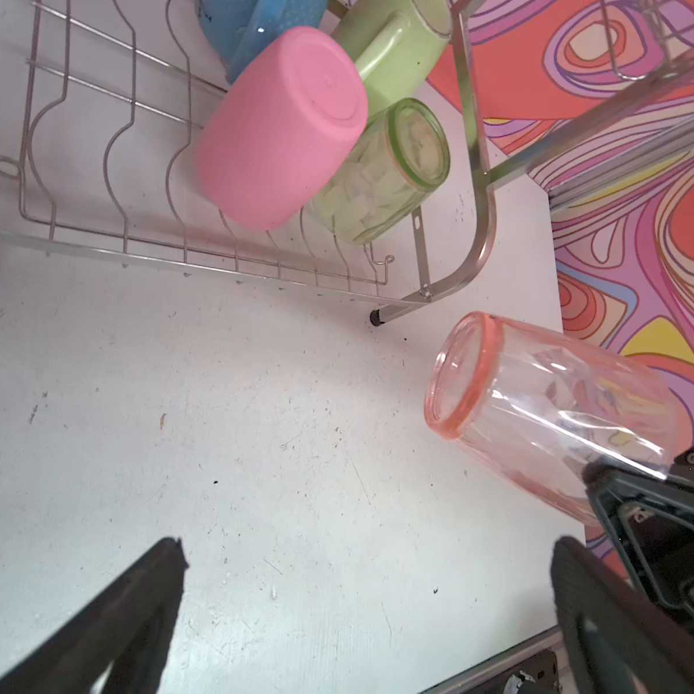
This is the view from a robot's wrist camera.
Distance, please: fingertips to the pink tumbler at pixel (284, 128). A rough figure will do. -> 20 centimetres
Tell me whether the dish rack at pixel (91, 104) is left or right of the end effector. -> Left
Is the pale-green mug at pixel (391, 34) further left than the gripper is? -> No
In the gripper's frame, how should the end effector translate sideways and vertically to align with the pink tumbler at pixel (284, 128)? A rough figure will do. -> Left 4 centimetres; up 9 centimetres
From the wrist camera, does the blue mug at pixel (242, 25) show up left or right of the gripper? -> Left
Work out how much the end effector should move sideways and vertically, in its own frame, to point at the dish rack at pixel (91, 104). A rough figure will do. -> Left 19 centimetres; up 10 centimetres
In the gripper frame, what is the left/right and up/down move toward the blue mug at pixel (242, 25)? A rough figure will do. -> Left 8 centimetres; up 15 centimetres
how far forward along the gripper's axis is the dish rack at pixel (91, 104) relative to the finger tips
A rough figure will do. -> 26 centimetres
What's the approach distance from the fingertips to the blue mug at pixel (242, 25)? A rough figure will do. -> 26 centimetres
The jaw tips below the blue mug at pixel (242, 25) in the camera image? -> Yes
